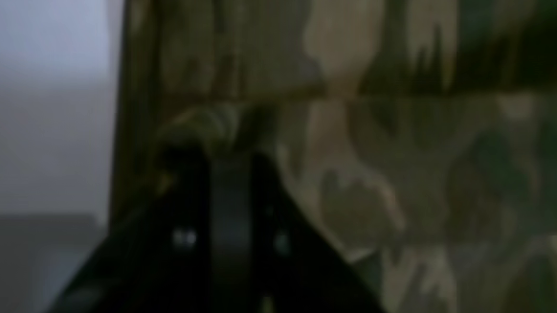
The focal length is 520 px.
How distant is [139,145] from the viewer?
0.430 ft

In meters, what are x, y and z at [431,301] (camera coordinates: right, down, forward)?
(0.039, 0.038, 0.135)

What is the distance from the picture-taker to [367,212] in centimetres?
13.1

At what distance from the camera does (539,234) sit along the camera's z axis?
0.140 metres

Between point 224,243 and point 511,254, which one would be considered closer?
point 224,243

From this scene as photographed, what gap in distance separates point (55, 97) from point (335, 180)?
0.242ft

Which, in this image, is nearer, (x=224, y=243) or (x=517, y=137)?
(x=224, y=243)

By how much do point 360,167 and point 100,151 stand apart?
0.066m

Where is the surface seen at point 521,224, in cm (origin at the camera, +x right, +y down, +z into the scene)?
(6.1, 1.8, 13.9)

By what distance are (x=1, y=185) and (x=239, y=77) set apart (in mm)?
69

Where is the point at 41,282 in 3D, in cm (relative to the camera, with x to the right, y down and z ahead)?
(-6.4, 3.4, 13.2)

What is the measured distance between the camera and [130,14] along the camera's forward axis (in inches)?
5.05

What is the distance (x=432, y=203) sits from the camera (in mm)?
135

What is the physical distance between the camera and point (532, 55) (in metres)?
0.140

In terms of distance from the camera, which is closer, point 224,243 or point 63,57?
point 224,243

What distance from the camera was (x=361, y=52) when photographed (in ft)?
0.435

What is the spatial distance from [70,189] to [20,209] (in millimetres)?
15

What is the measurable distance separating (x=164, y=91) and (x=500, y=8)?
0.084 m

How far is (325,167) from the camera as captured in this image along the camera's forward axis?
0.424ft

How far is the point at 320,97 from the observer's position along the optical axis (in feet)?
0.432
